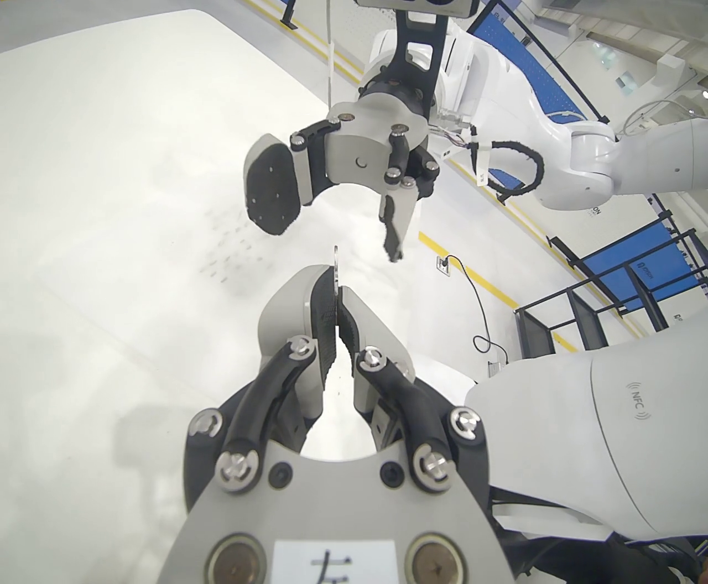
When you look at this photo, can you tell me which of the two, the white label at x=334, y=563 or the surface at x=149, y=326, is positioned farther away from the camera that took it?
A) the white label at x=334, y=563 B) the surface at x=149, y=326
B
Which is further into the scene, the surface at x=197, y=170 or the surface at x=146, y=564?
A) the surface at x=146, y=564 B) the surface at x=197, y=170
B
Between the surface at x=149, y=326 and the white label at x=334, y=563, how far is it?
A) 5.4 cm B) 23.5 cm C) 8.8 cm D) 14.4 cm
B
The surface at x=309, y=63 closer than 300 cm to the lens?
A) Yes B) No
A
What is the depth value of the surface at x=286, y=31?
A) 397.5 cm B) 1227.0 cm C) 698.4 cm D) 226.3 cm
D
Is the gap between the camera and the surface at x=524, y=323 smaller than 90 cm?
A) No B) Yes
A
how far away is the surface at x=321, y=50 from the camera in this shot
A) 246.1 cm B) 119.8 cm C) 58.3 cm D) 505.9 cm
A
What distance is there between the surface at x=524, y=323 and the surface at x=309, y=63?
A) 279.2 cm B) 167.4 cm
A
